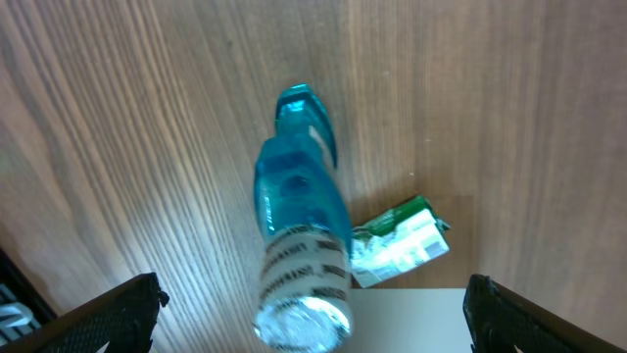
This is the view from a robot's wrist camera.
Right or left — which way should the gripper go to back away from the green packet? left
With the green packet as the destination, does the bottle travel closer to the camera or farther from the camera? farther
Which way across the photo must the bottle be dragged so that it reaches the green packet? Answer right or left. right
